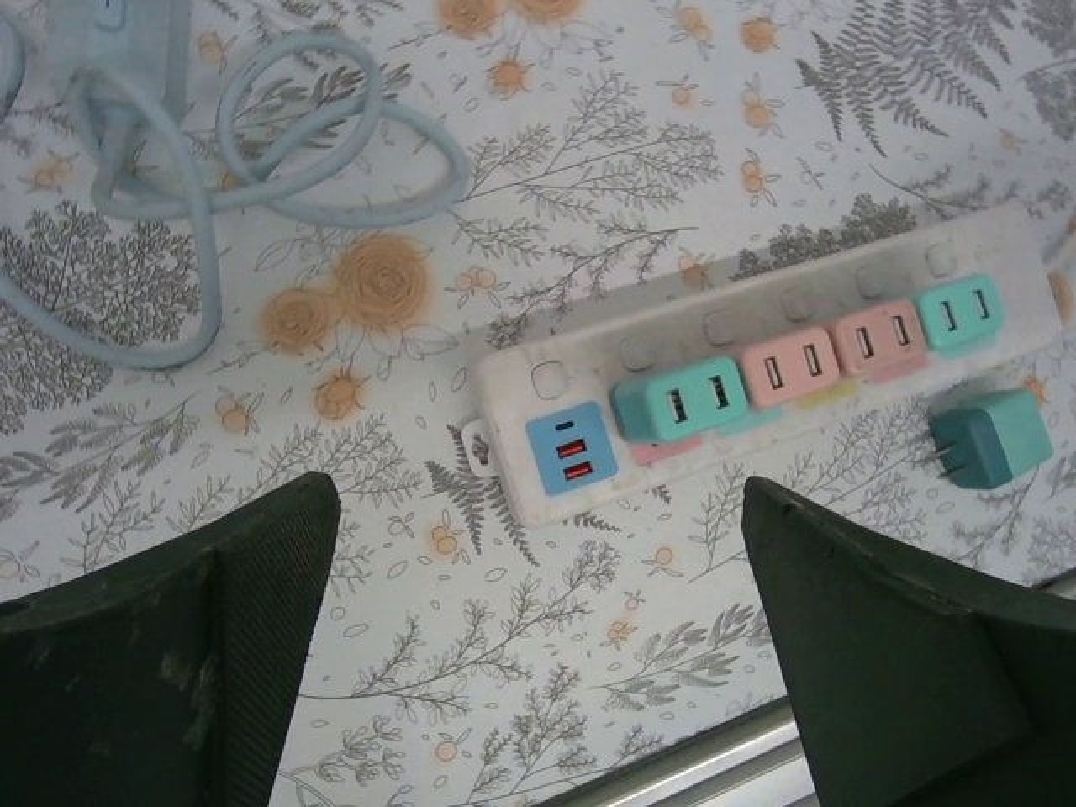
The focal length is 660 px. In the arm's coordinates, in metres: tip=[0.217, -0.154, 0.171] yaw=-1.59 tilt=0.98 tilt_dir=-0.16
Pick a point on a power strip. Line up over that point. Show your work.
Power strip: at (555, 429)
Where the gripper would land: (468, 479)
Gap right in the image ≈ 0.035 m
Gap up in the image ≈ 0.022 m
Image right, in the arm's axes = (cos(yaw), sin(yaw)) = (cos(-1.59), sin(-1.59)) = (-0.019, -1.000)
Image up, in the arm's axes = (-sin(yaw), cos(yaw)) = (1.000, -0.019)
Move = gap right × image right + gap up × image up = 0.035 × (-0.019, -1.000) + 0.022 × (1.000, -0.019) = (0.021, -0.035) m
Goal = tip + move = (0.217, -0.154) + (0.021, -0.035) = (0.238, -0.189) m
Length of the move = √(0.021² + (-0.035)²) = 0.041 m
Lined up before the move (within 0.02 m)? 0.041 ≥ 0.02, so no
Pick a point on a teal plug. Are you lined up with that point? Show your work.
Teal plug: at (992, 437)
Where the gripper would land: (468, 479)
Gap right in the image ≈ 0.263 m
Gap up in the image ≈ 0.021 m
Image right, in the arm's axes = (cos(yaw), sin(yaw)) = (cos(-1.59), sin(-1.59)) = (-0.019, -1.000)
Image up, in the arm's axes = (-sin(yaw), cos(yaw)) = (1.000, -0.019)
Move = gap right × image right + gap up × image up = 0.263 × (-0.019, -1.000) + 0.021 × (1.000, -0.019) = (0.016, -0.263) m
Goal = tip + move = (0.217, -0.154) + (0.016, -0.263) = (0.233, -0.417) m
Length of the move = √(0.016² + (-0.263)²) = 0.263 m
Lined up (within 0.02 m)? 0.263 ≥ 0.02, so no
